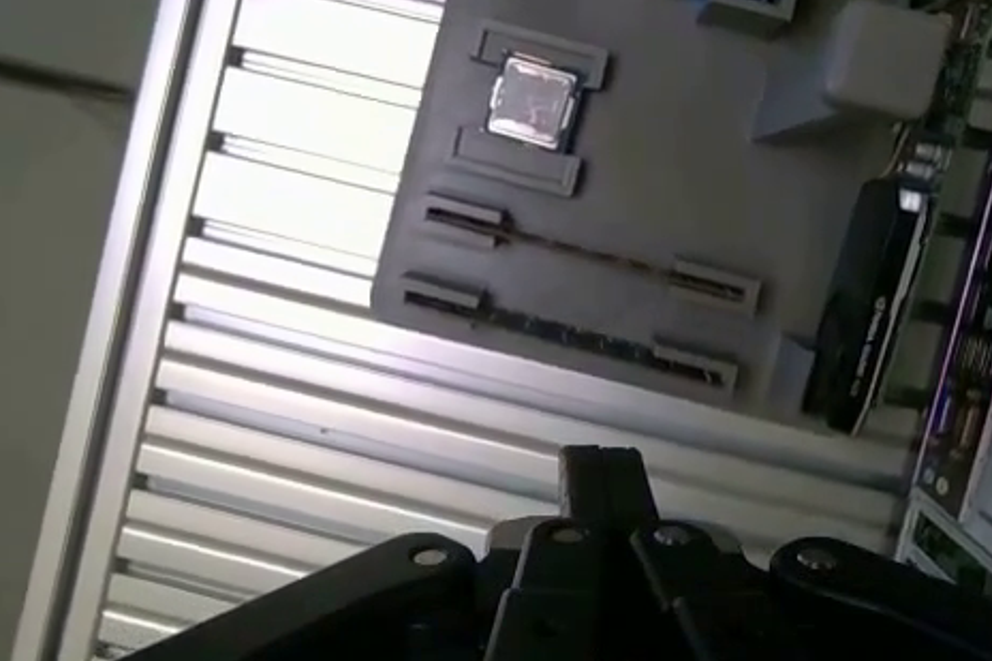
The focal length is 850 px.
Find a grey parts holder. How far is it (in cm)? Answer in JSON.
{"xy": [653, 255], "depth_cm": 36.6}
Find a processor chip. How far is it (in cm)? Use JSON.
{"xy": [533, 97], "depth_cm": 35.5}
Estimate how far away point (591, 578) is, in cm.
9.9
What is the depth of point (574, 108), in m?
0.36
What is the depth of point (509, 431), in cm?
37.7
